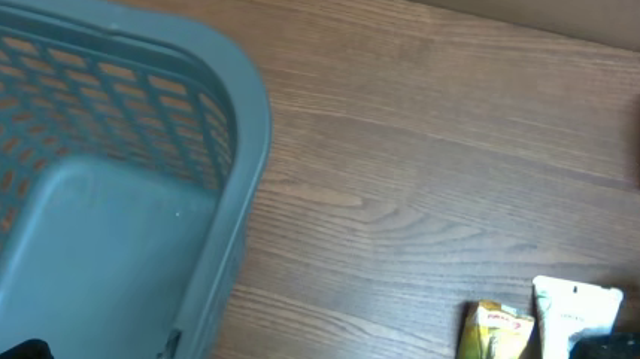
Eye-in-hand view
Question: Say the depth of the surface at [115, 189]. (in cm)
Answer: 50.9

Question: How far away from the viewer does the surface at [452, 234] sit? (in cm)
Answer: 51.3

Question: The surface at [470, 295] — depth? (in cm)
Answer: 49.5

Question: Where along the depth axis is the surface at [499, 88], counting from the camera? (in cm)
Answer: 56.4

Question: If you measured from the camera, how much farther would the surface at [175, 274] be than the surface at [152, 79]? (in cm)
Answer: 18.5

